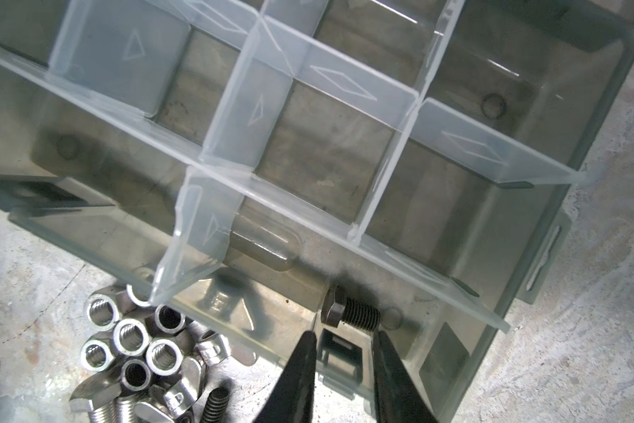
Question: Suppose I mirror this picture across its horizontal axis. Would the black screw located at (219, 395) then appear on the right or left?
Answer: left

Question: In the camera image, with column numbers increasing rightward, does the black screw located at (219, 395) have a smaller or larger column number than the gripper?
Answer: smaller

